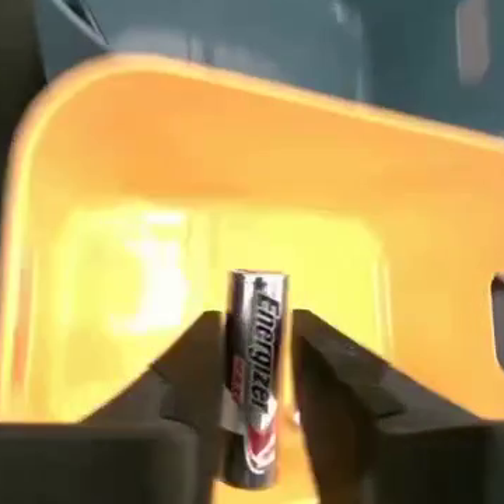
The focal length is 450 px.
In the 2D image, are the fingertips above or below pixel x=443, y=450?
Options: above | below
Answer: above
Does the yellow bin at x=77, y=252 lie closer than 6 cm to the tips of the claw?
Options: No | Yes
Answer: No
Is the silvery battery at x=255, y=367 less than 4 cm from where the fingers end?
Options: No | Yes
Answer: Yes
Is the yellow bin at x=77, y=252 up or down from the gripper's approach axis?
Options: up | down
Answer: down
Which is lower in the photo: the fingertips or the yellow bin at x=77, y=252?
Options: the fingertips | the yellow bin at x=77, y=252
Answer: the fingertips
